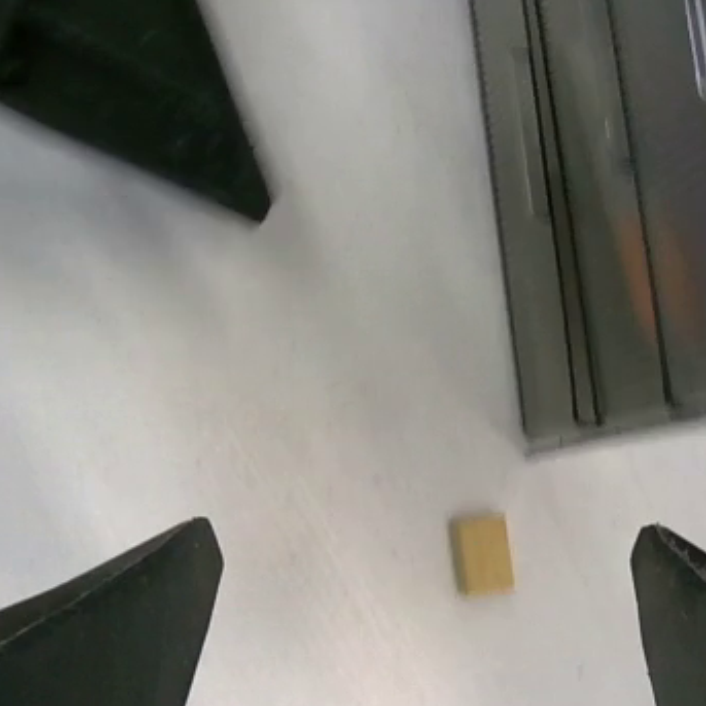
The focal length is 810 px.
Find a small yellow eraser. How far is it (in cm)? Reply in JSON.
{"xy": [482, 550], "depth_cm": 34.2}
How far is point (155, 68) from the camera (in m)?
0.20
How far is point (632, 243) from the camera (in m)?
0.27
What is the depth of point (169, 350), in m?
0.32
